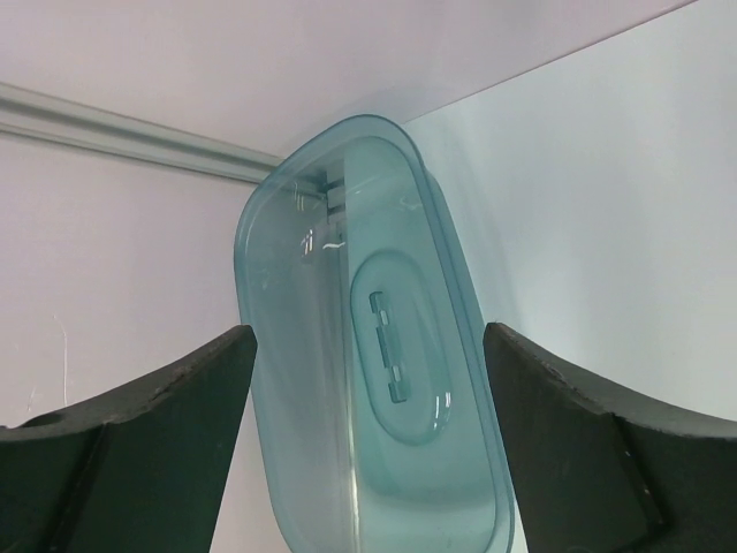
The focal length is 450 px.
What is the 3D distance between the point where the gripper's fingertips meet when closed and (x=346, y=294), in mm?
326

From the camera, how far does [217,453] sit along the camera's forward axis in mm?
114

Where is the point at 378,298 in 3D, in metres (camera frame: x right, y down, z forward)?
(0.006, 0.018, 0.433)

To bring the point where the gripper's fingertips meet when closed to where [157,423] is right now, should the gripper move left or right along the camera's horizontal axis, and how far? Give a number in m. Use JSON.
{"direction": "left", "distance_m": 0.038}

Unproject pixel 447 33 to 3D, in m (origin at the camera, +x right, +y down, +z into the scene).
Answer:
(0.049, -0.161, 0.292)

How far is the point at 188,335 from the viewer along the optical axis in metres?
0.436

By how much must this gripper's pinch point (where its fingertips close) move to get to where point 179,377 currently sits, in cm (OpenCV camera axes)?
(-4.0, 0.4, -5.1)

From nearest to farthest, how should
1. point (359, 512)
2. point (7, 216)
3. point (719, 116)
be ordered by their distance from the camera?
point (719, 116)
point (7, 216)
point (359, 512)

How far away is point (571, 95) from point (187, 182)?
1.173 ft

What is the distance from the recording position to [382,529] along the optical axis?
432 mm

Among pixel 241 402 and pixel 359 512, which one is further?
pixel 359 512

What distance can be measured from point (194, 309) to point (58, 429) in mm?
399

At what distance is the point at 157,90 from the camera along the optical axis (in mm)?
346

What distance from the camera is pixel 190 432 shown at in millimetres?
98

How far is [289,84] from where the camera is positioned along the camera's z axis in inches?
13.73

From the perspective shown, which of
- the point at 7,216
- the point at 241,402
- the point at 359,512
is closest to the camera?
the point at 241,402

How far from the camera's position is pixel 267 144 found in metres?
0.469

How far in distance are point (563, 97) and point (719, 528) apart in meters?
0.327

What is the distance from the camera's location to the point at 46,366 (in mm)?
347

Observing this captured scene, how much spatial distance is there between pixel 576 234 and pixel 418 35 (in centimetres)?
17.2

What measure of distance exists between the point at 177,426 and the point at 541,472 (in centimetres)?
8.0

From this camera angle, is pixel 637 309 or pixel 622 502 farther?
pixel 637 309

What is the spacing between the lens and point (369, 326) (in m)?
0.440

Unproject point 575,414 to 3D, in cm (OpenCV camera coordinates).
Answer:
(3.8, 2.5, 8.4)

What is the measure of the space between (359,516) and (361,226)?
29.5 cm

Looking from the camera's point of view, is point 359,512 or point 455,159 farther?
point 359,512

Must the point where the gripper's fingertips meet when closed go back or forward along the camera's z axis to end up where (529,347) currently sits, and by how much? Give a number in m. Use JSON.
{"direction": "back", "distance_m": 0.032}
